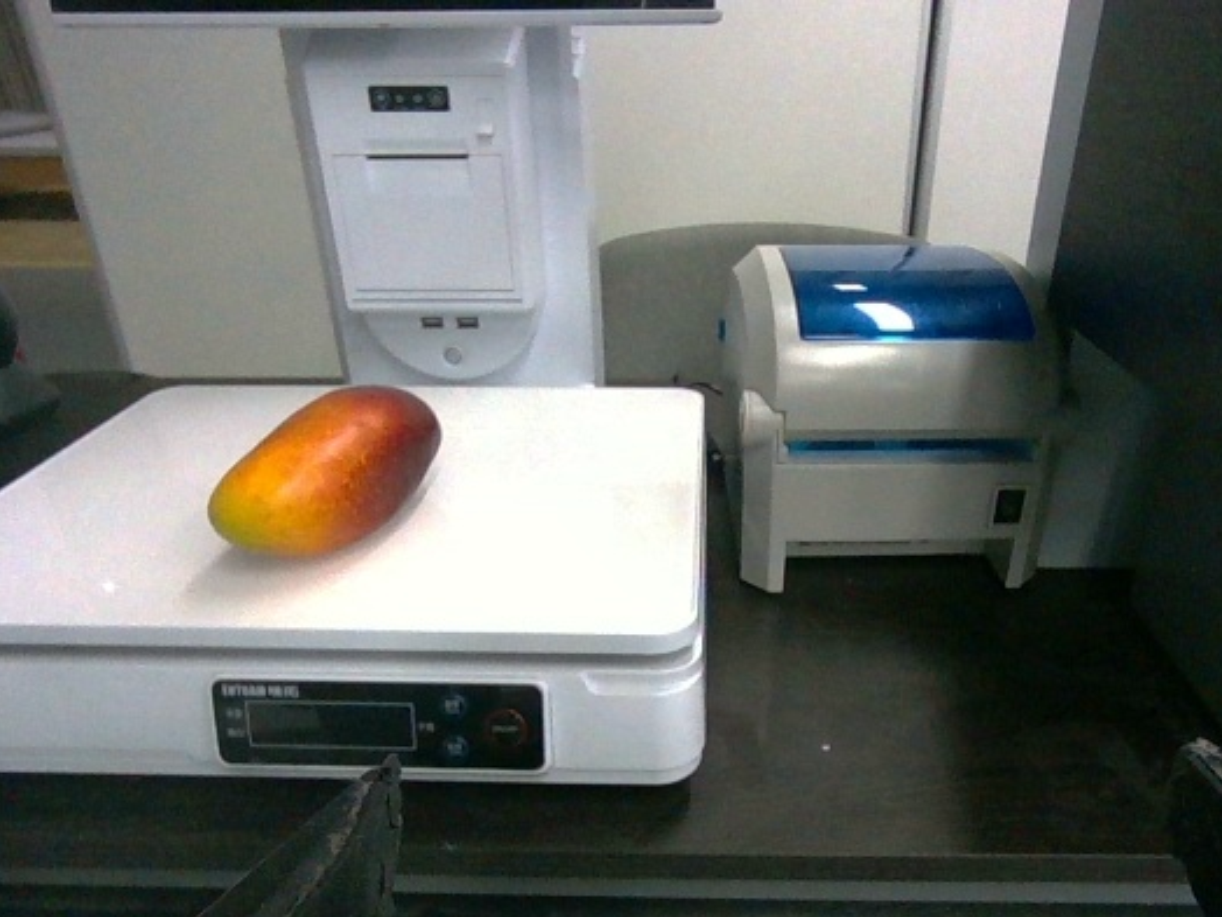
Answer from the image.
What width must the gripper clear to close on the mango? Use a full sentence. Width-wise, the mango comes in at 0.060 m.
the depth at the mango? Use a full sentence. Measured from the camera, the mango is 0.385 m away.
